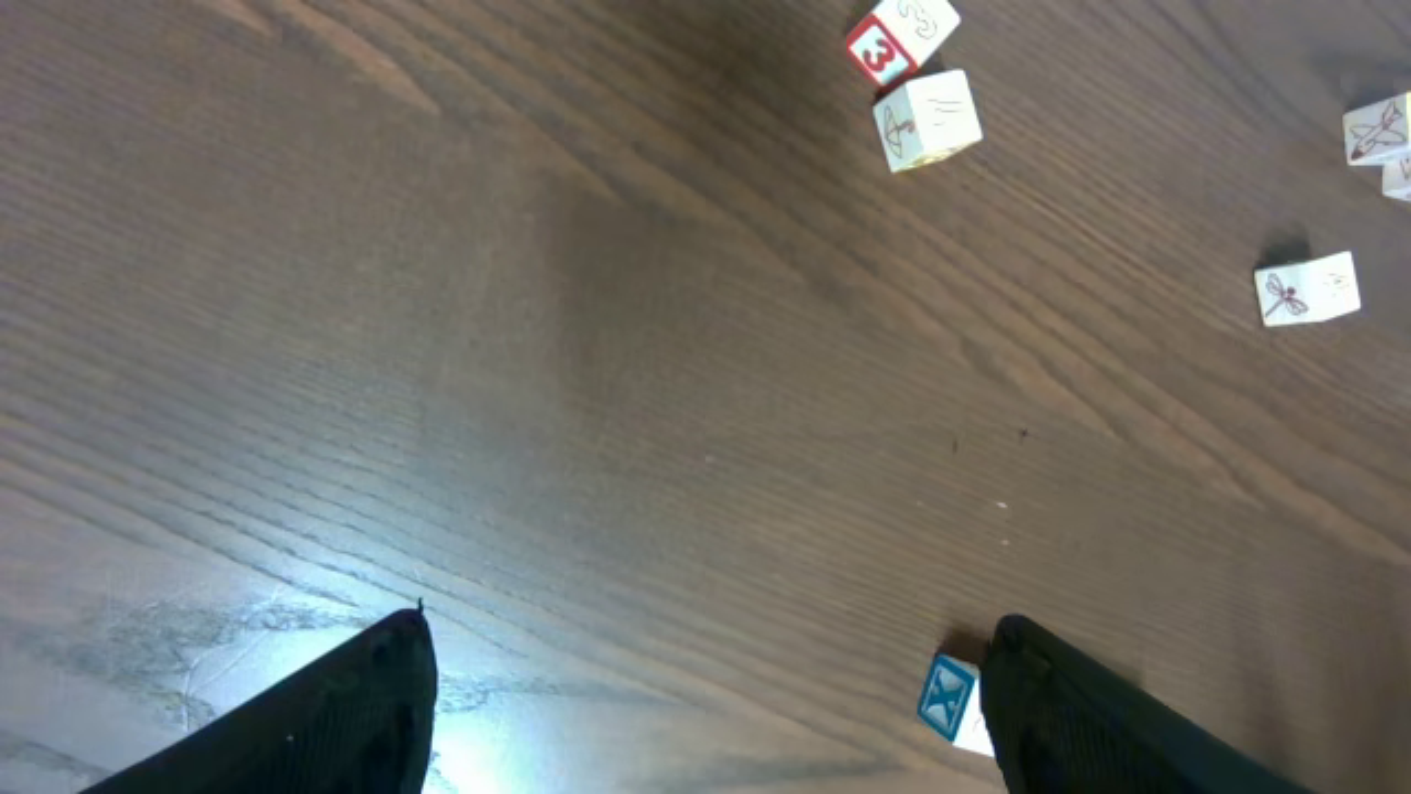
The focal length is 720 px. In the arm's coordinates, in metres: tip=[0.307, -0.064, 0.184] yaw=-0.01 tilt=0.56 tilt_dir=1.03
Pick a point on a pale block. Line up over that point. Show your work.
Pale block: pixel (1306, 290)
Where the gripper would land: (559, 492)
Gap right in the picture ≈ 0.358 m
Gap up in the picture ≈ 0.096 m
Picture right, in the arm's axes = (cos(yaw), sin(yaw)) = (cos(-0.01), sin(-0.01)) = (1.000, -0.010)
Picture up, in the arm's axes = (-sin(yaw), cos(yaw)) = (0.010, 1.000)
Move = gap right × picture right + gap up × picture up = 0.358 × (1.000, -0.010) + 0.096 × (0.010, 1.000) = (0.359, 0.092) m
Target = tip + move = (0.307, -0.064) + (0.359, 0.092) = (0.666, 0.028) m
Length of the move = √(0.359² + 0.092²) = 0.371 m
Lined up before moving (within 0.02 m)? 0.371 ≥ 0.02, so no
